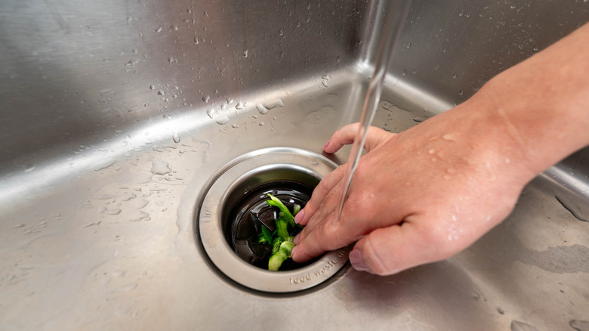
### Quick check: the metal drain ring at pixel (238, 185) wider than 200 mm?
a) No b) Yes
a

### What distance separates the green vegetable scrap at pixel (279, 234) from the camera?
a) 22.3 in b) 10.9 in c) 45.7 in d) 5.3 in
b

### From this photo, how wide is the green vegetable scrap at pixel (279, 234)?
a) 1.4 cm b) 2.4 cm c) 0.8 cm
b

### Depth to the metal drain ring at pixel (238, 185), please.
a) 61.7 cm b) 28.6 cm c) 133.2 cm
b

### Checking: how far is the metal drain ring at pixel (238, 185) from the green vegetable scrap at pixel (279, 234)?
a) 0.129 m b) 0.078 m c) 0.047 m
c

